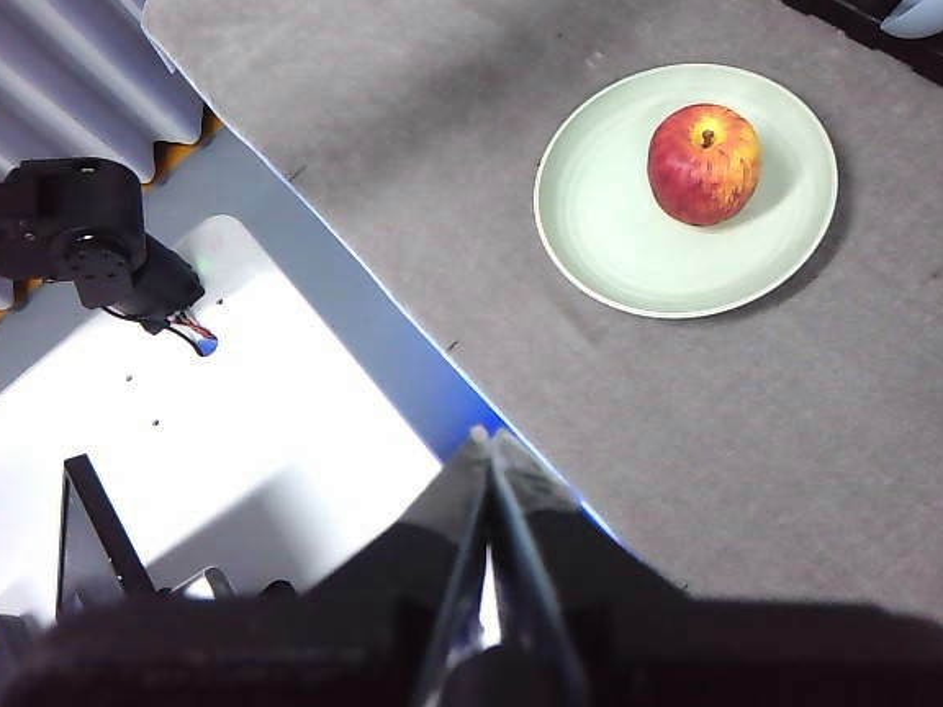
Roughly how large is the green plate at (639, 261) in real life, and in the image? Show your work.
True size ~ 19.8 cm
Edges: (536, 190), (835, 190)
Apparent size = 835 - 536 = 299 px
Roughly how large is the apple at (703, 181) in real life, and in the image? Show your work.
True size ~ 7.7 cm
Edges: (703, 103), (703, 225)
Apparent size = 225 - 103 = 122 px
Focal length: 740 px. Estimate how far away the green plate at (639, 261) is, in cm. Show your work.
Distance from the camera = focal length * true size / apparent size = 740 * 19.8 / 299 = 49.0 cm
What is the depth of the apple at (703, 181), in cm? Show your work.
Distance from the camera = focal length * true size / apparent size = 740 * 7.7 / 122 = 46.7 cm
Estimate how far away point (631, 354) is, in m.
0.491
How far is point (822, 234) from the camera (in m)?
0.464
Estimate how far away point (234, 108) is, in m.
0.673
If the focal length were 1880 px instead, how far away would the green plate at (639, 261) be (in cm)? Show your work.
Distance from the camera = focal length * true size / apparent size = 1880 * 19.8 / 299 = 124.5 cm
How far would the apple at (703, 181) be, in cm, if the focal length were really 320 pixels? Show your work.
Distance from the camera = focal length * true size / apparent size = 320 * 7.7 / 122 = 20.2 cm
